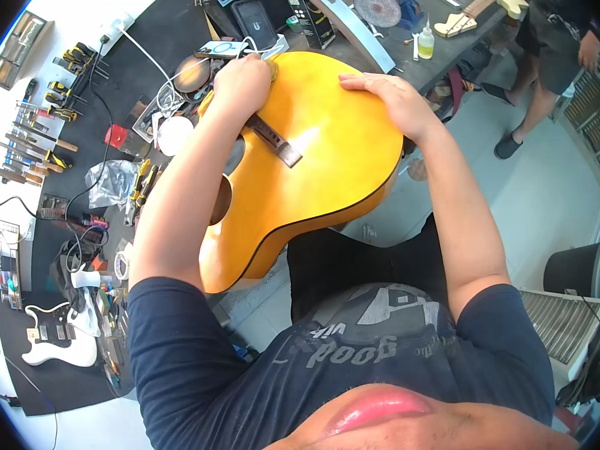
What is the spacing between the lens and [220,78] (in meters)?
0.293

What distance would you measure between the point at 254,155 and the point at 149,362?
0.326m

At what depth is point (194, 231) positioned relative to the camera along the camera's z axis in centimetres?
27.5

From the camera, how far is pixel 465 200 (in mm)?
248

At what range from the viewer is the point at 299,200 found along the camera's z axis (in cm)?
32.9

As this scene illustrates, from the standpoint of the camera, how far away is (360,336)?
27.0 centimetres

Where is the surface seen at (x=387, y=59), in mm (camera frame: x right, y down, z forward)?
(186, -359, 378)

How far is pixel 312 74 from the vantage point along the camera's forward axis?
13.36 inches

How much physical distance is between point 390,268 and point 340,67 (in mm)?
467

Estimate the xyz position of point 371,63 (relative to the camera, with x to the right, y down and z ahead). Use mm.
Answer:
(152, -348, 390)

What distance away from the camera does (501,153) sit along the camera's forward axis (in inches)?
35.07

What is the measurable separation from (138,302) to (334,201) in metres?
0.281

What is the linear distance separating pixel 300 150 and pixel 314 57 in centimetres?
20.2

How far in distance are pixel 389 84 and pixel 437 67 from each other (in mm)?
321

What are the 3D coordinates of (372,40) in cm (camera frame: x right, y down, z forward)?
(15.3, -39.7, 35.7)

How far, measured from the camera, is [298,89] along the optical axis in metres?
0.346

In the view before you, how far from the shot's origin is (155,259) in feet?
0.764

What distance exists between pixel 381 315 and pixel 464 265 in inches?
5.84
